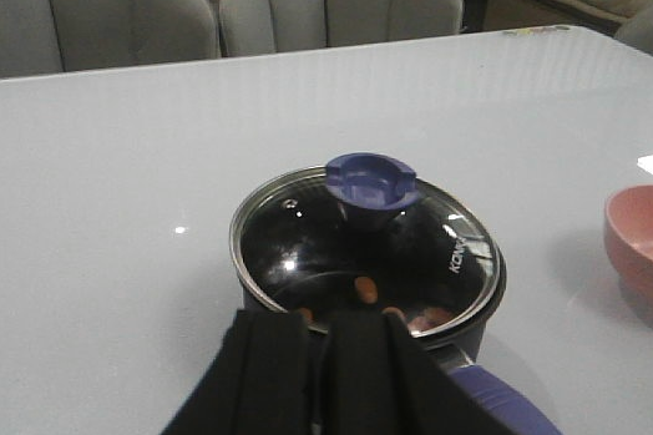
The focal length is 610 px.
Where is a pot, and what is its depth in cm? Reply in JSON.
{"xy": [322, 213], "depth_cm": 45.9}
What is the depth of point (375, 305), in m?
0.44
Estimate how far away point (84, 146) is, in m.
0.67
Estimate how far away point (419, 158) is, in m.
0.67
